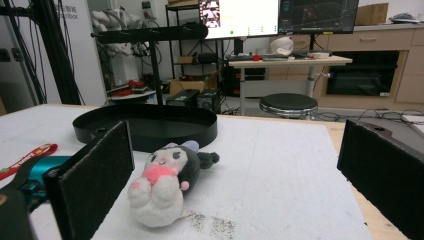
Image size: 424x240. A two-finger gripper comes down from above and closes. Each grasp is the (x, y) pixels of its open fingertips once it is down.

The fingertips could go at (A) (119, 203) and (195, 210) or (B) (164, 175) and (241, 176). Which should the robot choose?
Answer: A

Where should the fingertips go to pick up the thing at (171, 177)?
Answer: [[128, 185], [207, 188]]

